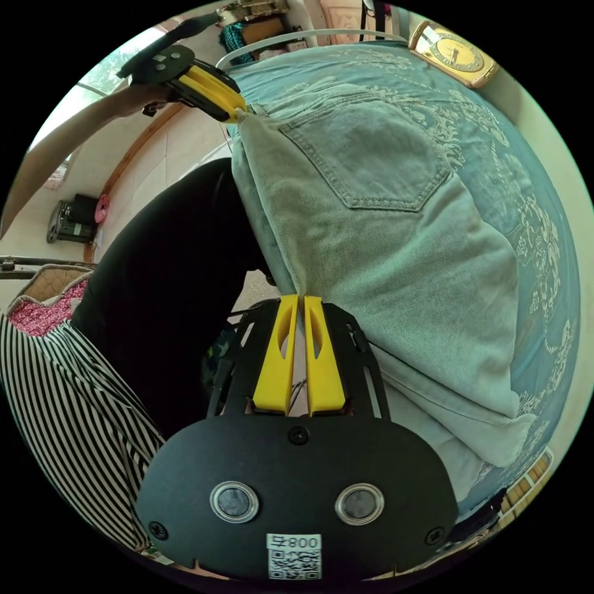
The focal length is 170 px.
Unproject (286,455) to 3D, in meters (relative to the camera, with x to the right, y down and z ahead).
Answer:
(-0.004, 0.045, 0.039)

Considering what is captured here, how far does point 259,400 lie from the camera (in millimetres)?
59

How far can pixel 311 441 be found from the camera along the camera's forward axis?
0.04 meters

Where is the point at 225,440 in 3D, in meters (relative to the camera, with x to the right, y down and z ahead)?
(-0.023, 0.043, 0.041)

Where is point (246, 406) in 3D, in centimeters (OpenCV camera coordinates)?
(-2.0, 4.0, 5.7)

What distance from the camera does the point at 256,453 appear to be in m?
0.04

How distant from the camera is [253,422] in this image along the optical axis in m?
0.05

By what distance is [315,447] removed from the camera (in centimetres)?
4.1

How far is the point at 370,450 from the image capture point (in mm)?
39

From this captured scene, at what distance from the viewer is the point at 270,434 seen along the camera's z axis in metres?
0.04

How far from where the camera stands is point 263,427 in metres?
0.04

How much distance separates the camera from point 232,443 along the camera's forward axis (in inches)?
1.58
